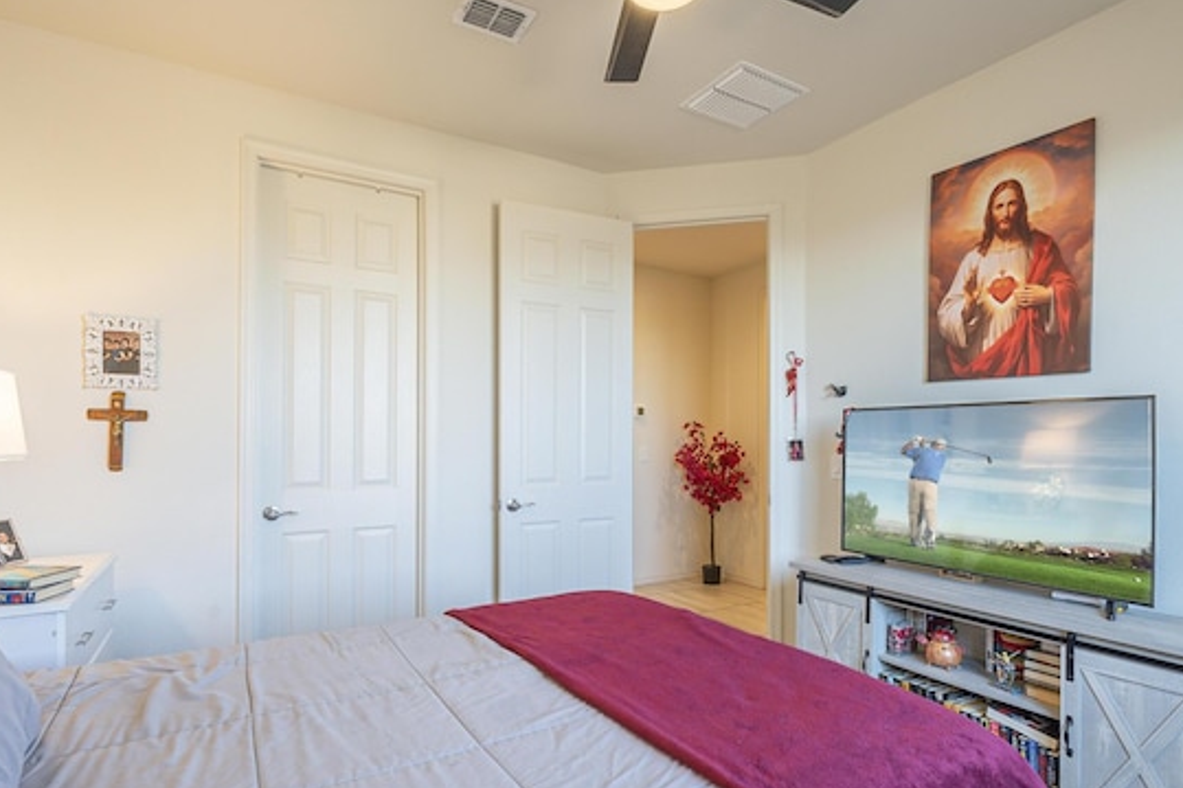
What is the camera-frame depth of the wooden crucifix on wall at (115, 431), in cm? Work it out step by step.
Edge pixels: (94, 407), (120, 472)
Real span parallel to the image plane: about 26.4 cm
Span in pixels = sqrt((120 - 94)^2 + (472 - 407)^2) = 70 px
Focal length: about 650 px
Distance = focal length * real span / span in pixels = 650 * 26.4 / 70 = 245.1 cm
